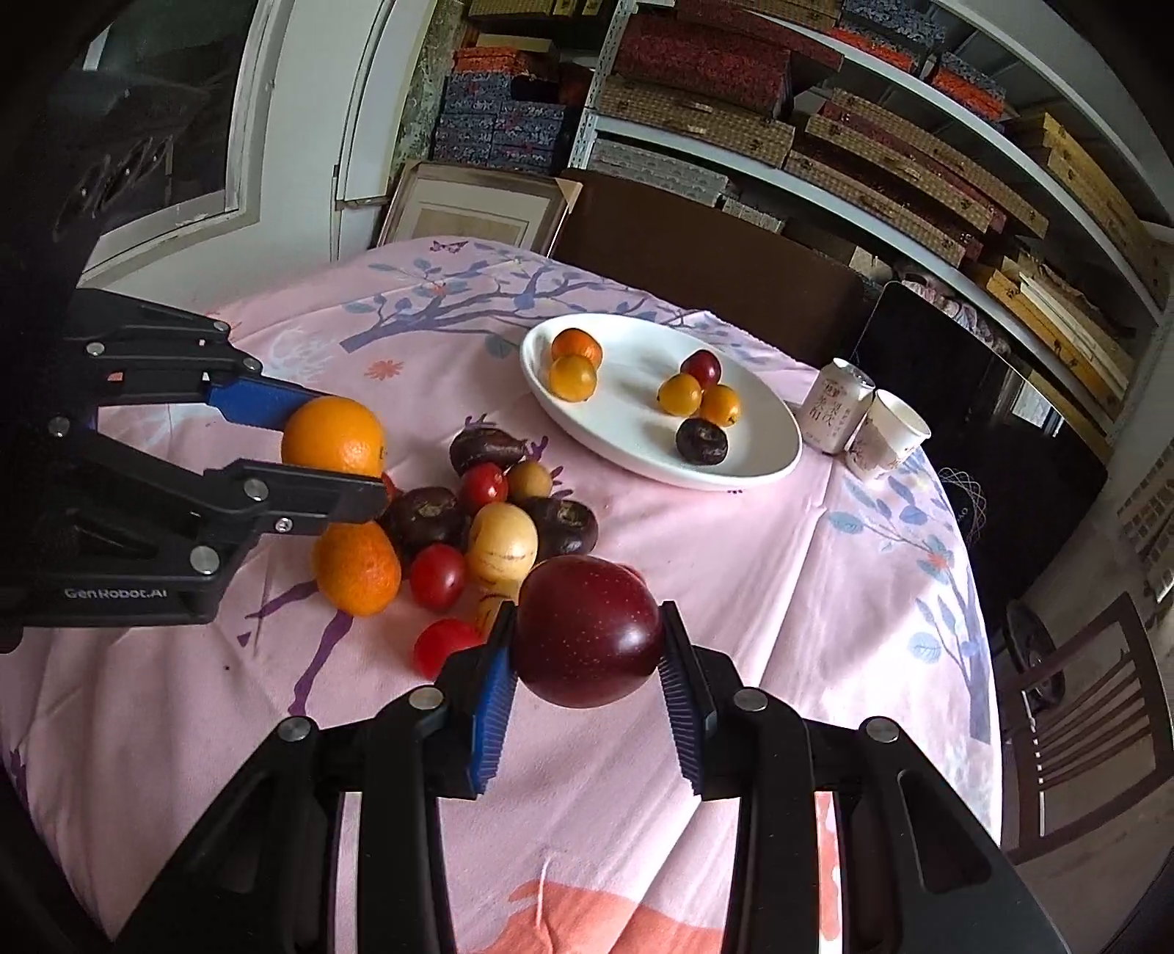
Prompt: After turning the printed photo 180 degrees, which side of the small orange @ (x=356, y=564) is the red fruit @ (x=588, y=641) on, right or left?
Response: Left

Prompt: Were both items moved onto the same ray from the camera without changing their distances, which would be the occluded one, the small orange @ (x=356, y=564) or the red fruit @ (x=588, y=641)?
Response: The small orange

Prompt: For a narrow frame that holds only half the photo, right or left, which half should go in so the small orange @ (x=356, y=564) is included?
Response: Left

